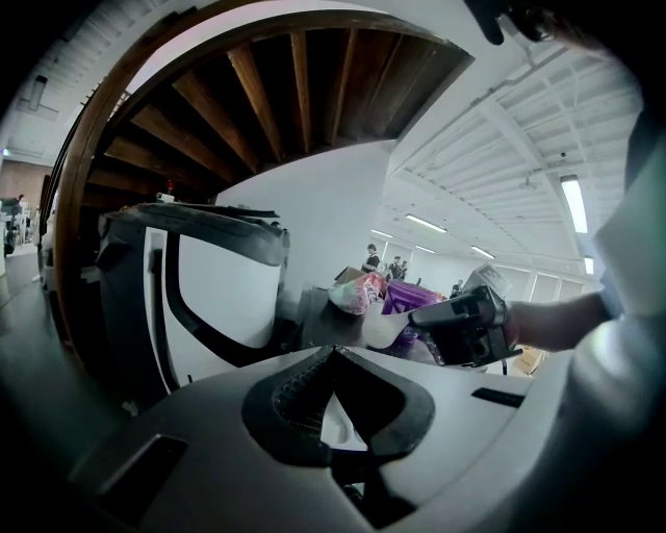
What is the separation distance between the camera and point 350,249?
5.533 feet

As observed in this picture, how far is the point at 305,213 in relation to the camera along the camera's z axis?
1542 millimetres

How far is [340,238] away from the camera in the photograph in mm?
1646

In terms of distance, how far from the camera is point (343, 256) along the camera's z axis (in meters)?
1.69

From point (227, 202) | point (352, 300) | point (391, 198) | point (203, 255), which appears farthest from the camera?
point (391, 198)

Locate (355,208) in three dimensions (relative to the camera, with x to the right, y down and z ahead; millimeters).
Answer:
(258, -633, 1599)

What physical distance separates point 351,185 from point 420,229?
11.650 feet

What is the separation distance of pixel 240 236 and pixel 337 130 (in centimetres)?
161.1

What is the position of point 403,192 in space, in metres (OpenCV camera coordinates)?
(1.404, -1.486, 2.734)

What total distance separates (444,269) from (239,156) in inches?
239.01

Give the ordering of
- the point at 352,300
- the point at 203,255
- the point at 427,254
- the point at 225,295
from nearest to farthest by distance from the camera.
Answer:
the point at 203,255, the point at 225,295, the point at 352,300, the point at 427,254

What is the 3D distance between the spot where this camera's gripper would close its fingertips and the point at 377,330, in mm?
107

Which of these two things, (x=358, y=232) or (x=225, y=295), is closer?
(x=225, y=295)

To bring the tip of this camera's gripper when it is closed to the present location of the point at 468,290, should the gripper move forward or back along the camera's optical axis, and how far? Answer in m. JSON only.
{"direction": "forward", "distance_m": 0.091}

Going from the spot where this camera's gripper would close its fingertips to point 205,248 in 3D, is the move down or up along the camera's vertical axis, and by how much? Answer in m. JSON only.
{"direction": "up", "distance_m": 0.102}

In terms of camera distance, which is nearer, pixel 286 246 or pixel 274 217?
pixel 274 217

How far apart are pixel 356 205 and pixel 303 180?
1.993 feet

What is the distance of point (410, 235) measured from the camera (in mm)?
4351

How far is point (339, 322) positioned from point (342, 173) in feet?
5.08

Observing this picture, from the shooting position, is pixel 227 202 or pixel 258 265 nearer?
pixel 258 265

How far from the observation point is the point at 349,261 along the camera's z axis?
171.6cm

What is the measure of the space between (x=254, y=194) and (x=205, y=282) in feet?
4.71

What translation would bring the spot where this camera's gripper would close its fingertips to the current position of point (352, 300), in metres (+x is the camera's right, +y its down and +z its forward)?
(0.068, 0.062, 0.444)

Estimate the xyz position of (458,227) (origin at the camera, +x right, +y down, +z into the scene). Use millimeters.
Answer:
(3287, -1056, 3352)

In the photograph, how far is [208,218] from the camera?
352mm

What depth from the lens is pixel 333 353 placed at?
100mm

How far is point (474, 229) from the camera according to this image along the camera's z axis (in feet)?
10.05
